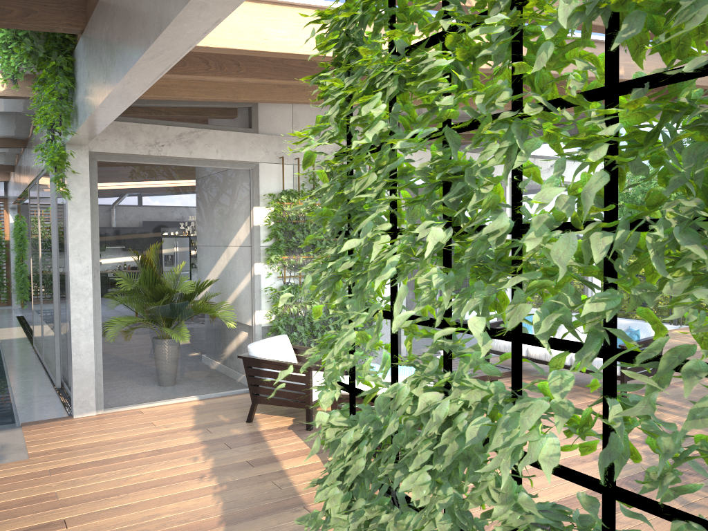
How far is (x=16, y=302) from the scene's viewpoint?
15.6m

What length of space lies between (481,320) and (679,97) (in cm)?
45

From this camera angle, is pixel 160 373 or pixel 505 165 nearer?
pixel 505 165

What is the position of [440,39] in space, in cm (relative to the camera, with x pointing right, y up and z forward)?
(19, 49, 133)

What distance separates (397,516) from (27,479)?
13.3 feet

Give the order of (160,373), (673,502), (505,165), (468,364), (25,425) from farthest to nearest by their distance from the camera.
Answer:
1. (160,373)
2. (25,425)
3. (673,502)
4. (468,364)
5. (505,165)

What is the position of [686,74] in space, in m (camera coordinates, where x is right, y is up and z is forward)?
(0.47, 0.27, 0.87)

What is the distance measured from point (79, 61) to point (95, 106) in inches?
34.6

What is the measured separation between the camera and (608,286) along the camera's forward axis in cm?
98

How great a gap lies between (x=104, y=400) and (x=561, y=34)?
626cm

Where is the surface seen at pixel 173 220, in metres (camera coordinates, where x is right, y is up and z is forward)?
(-1.95, 0.49, 6.61)

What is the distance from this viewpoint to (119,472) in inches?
183

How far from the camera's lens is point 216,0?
246 centimetres

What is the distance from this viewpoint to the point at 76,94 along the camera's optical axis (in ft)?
17.2

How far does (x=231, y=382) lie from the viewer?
701cm

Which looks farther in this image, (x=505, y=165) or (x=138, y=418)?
(x=138, y=418)

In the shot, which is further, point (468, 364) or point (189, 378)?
point (189, 378)

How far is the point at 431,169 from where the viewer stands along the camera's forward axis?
1.36 m

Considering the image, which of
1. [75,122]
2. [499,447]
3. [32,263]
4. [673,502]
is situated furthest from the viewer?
[32,263]

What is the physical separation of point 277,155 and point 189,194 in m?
1.13

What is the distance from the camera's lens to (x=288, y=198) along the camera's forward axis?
6971 mm

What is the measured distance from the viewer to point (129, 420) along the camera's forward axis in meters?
5.99

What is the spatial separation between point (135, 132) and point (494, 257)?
5.86m
